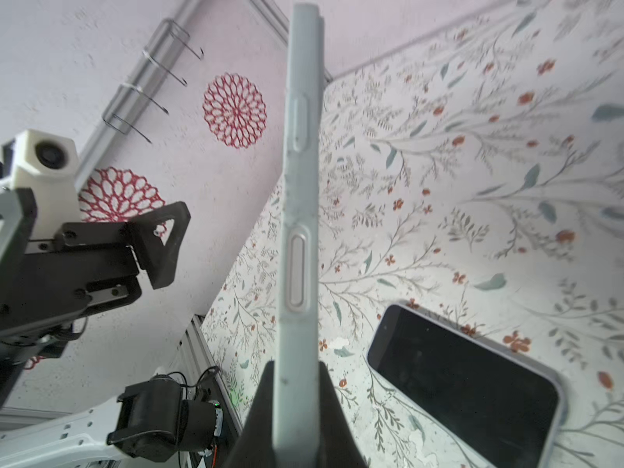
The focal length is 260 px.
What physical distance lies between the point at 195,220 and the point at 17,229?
56.9 centimetres

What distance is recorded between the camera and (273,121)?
732mm

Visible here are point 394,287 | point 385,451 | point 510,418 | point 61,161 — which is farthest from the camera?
point 394,287

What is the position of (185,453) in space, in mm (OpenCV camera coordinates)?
(-232, 374, 469)

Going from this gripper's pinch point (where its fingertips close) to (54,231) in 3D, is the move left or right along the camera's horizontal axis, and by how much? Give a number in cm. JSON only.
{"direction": "left", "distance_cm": 17.6}

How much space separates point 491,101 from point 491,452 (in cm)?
35.1

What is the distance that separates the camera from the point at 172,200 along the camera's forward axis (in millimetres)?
619

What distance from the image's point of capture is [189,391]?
20.84 inches

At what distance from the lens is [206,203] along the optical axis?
66.8 cm

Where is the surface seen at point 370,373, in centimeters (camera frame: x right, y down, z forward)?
(6.5, 14.6, 30.1)

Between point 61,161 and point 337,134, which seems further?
point 337,134

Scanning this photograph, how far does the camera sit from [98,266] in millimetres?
185

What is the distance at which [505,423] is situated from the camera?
0.207m

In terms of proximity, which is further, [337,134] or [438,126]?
[337,134]

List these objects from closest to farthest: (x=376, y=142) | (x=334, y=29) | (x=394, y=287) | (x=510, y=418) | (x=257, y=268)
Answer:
(x=510, y=418)
(x=394, y=287)
(x=376, y=142)
(x=257, y=268)
(x=334, y=29)

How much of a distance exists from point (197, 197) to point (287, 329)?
2.167 feet

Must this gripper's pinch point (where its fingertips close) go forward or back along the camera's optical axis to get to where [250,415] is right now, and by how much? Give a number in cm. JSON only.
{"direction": "back", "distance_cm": 2.6}

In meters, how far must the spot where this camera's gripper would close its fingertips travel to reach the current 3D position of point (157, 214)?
0.192

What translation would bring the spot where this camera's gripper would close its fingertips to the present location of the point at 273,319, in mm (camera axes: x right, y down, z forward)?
(-64, 91, 363)

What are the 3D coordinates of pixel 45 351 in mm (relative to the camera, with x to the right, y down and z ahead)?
(-220, 91, 203)

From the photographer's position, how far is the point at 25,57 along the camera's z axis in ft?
1.415

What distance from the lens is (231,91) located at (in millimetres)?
653

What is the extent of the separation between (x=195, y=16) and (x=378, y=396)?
0.766 m

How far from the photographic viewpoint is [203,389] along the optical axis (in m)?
0.490

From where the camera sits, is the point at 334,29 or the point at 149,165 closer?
the point at 149,165

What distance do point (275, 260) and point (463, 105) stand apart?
1.287 feet

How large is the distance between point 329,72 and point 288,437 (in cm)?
84.3
